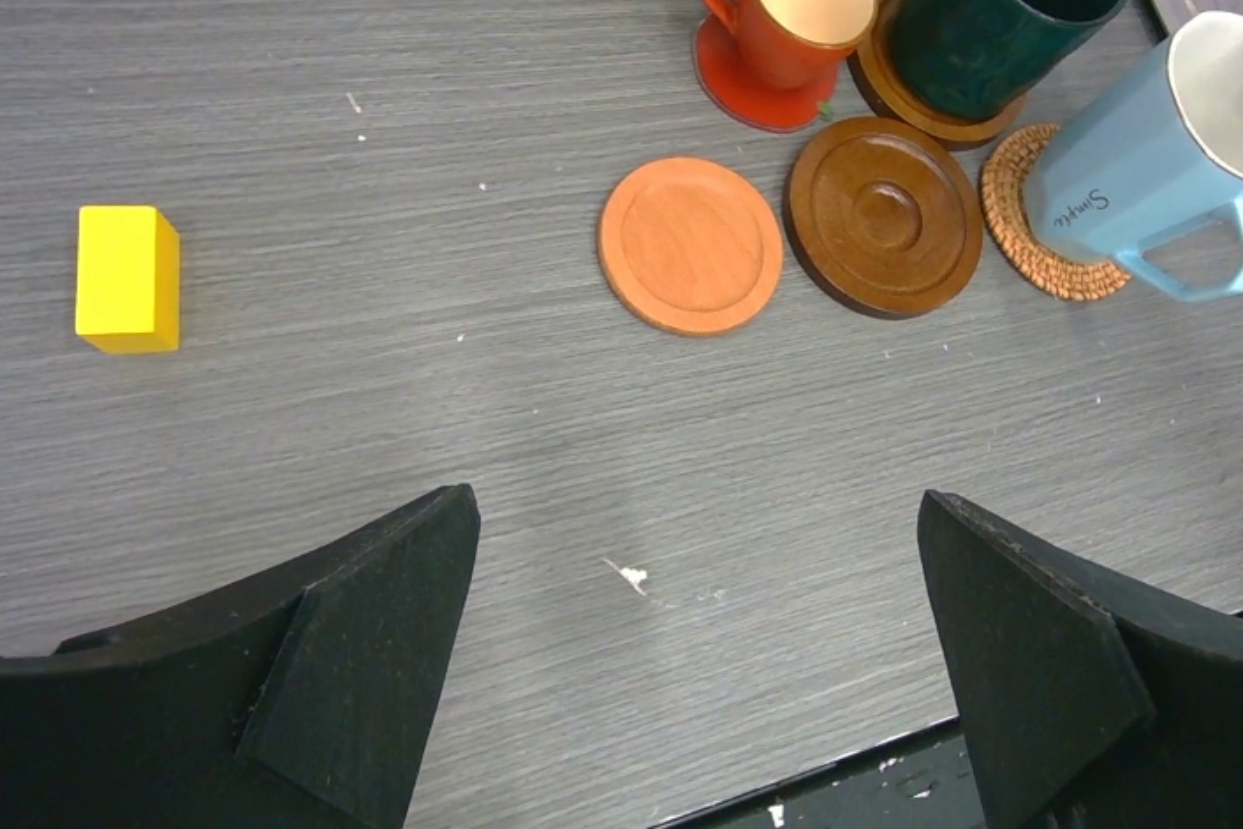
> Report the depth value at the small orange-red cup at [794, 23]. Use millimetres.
341 mm
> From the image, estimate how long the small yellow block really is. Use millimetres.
55 mm
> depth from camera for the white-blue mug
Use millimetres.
330 mm
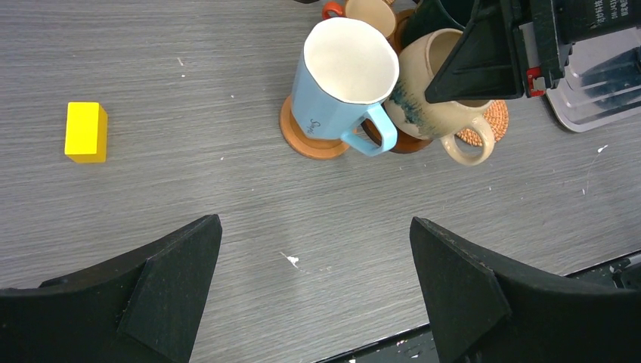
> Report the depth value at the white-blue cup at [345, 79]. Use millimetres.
263 mm
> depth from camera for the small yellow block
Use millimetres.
288 mm
